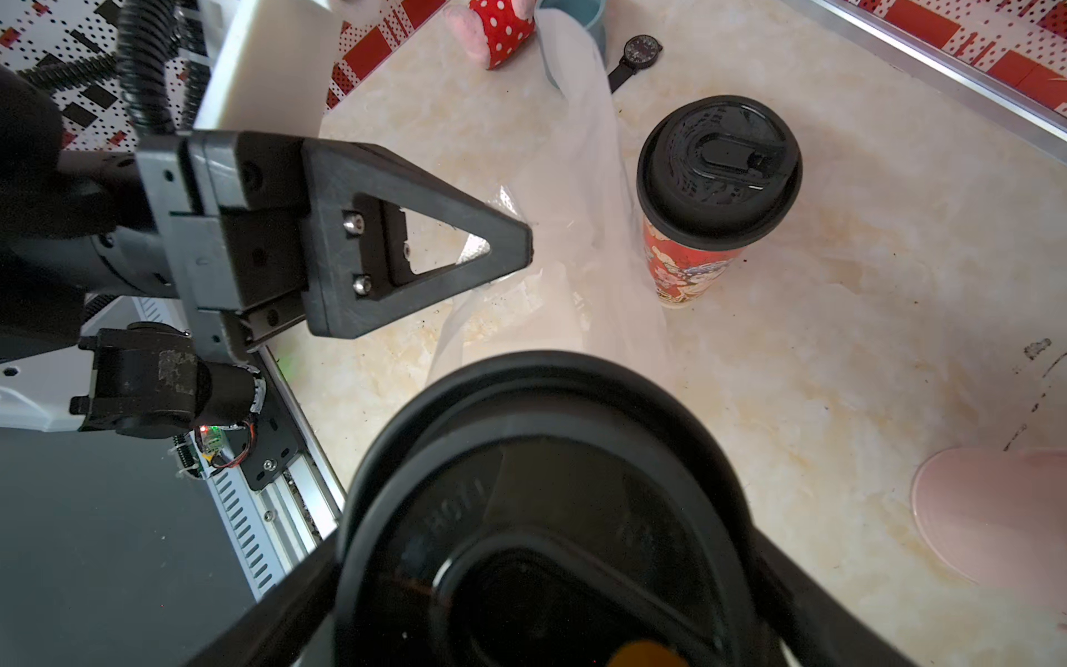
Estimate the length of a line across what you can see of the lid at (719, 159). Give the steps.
Actual size ≈ 8.4 cm
Edge pixels: (719, 96), (719, 250)
Size in pixels = 250 - 96 = 154 px
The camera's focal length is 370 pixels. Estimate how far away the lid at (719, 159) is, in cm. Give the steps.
Distance = focal length · actual size / size in pixels = 370 · 8.4 / 154 = 20.2 cm
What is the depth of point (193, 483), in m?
0.43
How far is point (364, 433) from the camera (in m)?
0.41
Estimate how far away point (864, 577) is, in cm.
29.5
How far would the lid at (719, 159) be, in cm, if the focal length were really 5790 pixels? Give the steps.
Distance = focal length · actual size / size in pixels = 5790 · 8.4 / 154 = 315.8 cm
